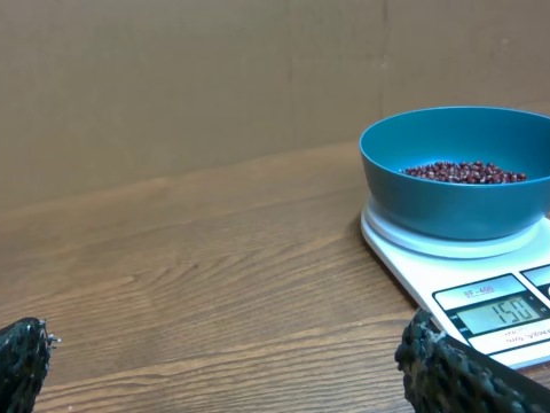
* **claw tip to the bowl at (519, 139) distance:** 0.38 m
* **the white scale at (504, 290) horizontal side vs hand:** right
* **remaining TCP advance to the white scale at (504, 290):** 0.15 m
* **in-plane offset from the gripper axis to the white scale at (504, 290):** right by 0.21 m; down by 0.10 m
